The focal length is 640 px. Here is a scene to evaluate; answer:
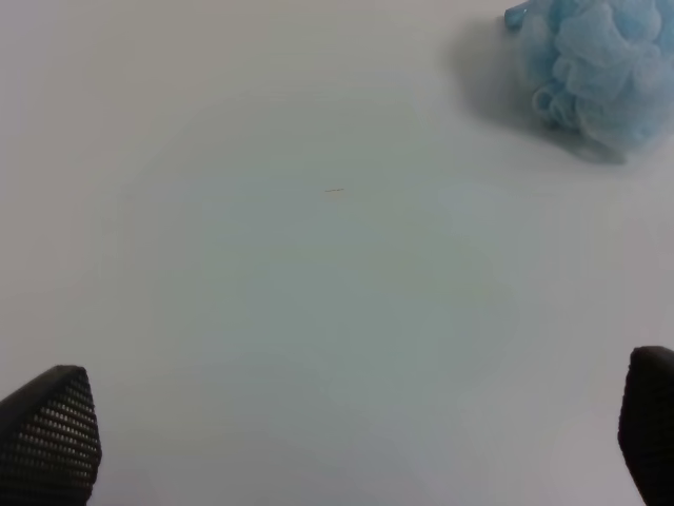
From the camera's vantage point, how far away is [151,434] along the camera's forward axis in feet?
1.182

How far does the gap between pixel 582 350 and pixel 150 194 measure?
0.996 feet

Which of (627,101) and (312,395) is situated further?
(627,101)

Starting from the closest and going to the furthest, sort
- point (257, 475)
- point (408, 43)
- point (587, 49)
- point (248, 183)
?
point (257, 475)
point (587, 49)
point (248, 183)
point (408, 43)

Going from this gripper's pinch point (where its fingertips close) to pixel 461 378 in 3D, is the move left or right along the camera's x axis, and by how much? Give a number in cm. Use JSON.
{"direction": "right", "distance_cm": 6.8}

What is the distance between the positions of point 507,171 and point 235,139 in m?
0.202

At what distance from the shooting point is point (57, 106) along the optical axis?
0.496 metres

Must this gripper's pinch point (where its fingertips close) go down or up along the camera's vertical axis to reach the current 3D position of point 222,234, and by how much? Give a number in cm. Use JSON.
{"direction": "up", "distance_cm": 4.1}

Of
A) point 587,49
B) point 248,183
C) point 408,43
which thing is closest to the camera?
point 587,49

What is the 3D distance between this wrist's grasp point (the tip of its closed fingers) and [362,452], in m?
0.251

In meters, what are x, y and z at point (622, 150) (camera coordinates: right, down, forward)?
(0.209, -0.077, 0.480)

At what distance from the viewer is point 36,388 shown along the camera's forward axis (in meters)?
0.106

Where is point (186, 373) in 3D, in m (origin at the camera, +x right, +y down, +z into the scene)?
(-0.090, 0.070, 0.380)

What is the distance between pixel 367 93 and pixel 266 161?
10.4 cm

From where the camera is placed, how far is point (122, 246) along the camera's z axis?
1.404 feet

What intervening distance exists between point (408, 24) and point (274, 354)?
0.323 meters

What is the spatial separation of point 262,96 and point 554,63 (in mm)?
217

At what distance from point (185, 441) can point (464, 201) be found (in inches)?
9.56

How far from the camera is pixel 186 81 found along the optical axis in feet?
1.685

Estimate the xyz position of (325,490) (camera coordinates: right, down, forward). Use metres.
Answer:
(-0.008, 0.126, 0.346)

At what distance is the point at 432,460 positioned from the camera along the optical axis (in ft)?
1.167

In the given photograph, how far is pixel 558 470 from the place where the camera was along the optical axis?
35.4cm

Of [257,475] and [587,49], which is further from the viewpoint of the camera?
[587,49]

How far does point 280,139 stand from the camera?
483 mm

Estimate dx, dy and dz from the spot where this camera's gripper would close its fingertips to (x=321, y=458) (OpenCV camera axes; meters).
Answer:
(-0.014, 0.084, 0.235)

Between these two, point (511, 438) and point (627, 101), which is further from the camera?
point (627, 101)

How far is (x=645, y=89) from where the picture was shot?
41.6cm
